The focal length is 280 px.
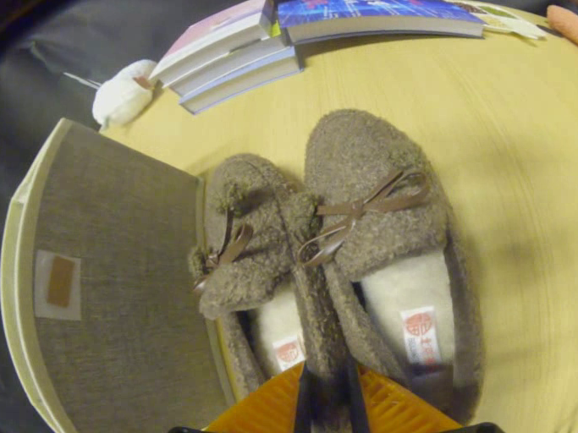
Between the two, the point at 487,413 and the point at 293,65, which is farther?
the point at 293,65

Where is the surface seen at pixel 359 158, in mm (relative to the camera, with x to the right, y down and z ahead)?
(37, -37, 146)

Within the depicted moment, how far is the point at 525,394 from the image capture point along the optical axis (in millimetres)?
110

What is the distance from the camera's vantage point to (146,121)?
440mm

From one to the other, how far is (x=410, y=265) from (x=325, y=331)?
0.056 metres

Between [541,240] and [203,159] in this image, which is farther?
[203,159]

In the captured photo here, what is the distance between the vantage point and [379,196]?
4.87 inches

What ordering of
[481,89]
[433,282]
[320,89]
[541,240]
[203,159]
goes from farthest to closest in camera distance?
[203,159] → [320,89] → [481,89] → [541,240] → [433,282]

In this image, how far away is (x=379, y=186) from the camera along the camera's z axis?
12.7 centimetres

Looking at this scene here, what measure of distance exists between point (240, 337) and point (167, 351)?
3.09 inches

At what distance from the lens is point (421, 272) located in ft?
0.393

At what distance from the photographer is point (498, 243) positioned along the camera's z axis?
0.160 meters

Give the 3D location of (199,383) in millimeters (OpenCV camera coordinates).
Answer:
(-86, 157, 189)

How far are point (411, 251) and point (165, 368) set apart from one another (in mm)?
197

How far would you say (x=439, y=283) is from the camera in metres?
0.115

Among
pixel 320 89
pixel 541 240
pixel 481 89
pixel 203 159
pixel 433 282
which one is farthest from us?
pixel 203 159

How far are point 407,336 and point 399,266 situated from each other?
1.60 inches

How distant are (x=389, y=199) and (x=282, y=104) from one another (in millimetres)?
228

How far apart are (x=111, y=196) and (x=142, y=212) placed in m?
0.035

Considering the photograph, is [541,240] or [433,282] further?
[541,240]

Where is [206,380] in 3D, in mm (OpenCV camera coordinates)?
(-81, 159, 199)

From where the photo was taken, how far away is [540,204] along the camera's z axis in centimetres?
15.0

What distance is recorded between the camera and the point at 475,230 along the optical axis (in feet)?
0.562
